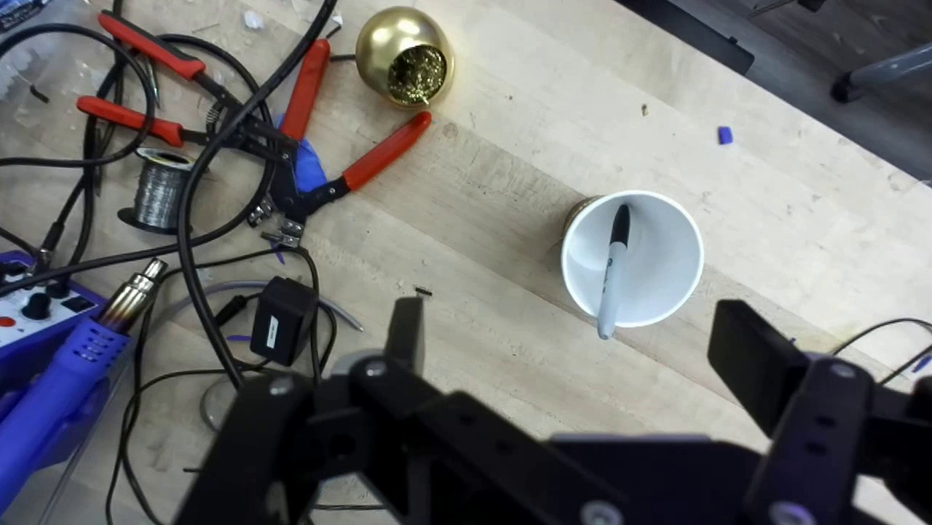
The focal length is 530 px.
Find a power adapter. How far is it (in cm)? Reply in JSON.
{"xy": [286, 308], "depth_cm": 41.8}
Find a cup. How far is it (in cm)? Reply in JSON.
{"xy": [661, 270], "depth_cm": 37.9}
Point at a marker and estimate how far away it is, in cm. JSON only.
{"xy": [609, 305], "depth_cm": 33.9}
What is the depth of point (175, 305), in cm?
47.7
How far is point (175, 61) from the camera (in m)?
0.407
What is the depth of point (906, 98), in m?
1.273
